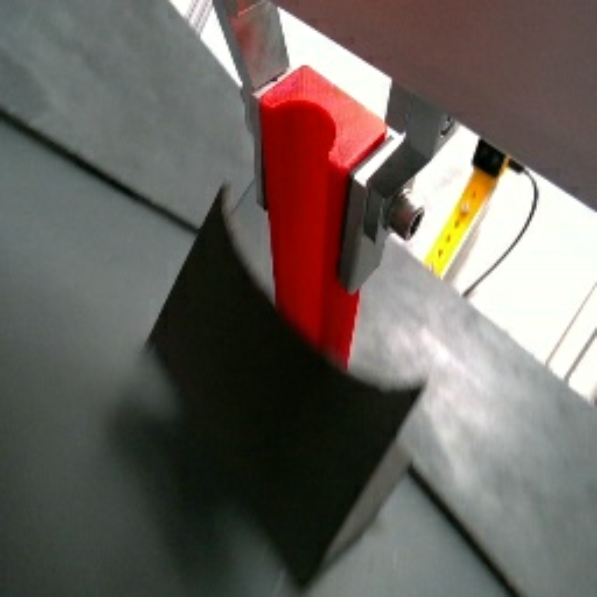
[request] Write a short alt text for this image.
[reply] Metal gripper holding a red piece by a dark curved block.
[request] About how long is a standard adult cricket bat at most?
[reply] About 96.5 centimetres (38 inches)
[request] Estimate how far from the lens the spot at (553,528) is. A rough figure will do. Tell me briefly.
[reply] Approximately 31 centimetres.
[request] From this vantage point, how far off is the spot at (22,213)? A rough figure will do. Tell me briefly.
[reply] Maybe 20 centimetres.
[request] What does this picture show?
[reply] It shows a gripper holding a red notched piece next to a dark block with a concave curved top on a grey surface.
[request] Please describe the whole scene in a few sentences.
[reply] A metal gripper holds a bright red piece with a rounded notch, just behind a dark block with a curved, scooped-out top. Grey panels with dark seams lie underneath. A bright area at the right has a yellow object with dark marks and a thin black cable.
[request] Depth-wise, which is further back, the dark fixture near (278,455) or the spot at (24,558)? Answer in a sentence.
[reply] The dark fixture near (278,455) lies farther out.
